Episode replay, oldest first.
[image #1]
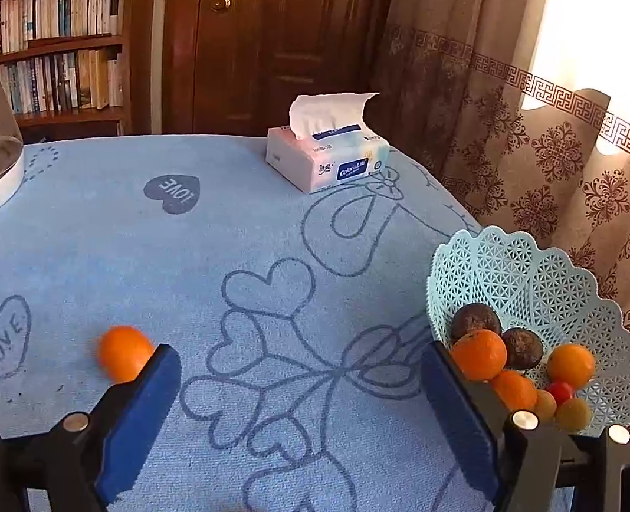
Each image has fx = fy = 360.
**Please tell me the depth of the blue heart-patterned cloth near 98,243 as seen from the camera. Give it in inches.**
11.0 in

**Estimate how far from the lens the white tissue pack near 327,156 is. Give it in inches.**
15.0 in

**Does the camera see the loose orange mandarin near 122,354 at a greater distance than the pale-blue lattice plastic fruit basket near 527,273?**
nope

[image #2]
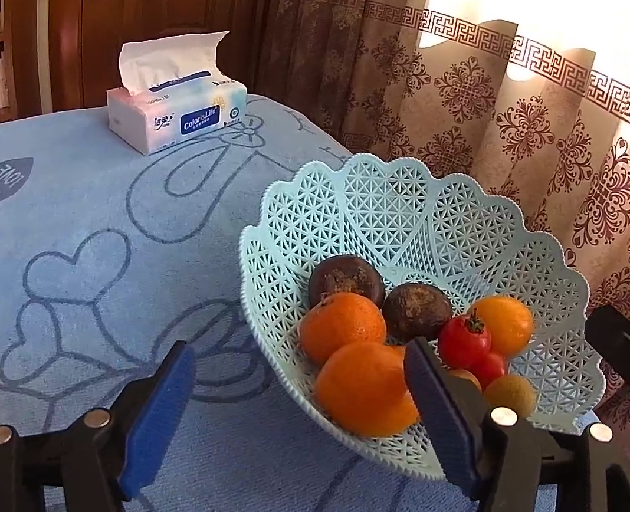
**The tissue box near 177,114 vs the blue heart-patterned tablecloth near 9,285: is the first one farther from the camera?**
yep

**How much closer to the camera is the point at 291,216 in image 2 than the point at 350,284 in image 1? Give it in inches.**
3.5 in

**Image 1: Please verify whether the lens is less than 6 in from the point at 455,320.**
nope

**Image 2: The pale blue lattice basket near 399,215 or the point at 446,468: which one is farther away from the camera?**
the pale blue lattice basket near 399,215

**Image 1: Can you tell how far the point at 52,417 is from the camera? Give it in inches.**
6.4 in

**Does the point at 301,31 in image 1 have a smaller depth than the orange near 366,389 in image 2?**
nope

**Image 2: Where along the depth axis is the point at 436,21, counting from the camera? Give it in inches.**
22.4 in

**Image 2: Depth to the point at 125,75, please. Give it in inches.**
10.9 in

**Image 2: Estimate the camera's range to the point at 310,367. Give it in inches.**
6.3 in

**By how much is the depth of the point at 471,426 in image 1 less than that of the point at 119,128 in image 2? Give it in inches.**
9.3 in

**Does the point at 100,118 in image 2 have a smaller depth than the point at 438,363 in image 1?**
nope

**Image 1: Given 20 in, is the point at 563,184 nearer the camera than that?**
nope

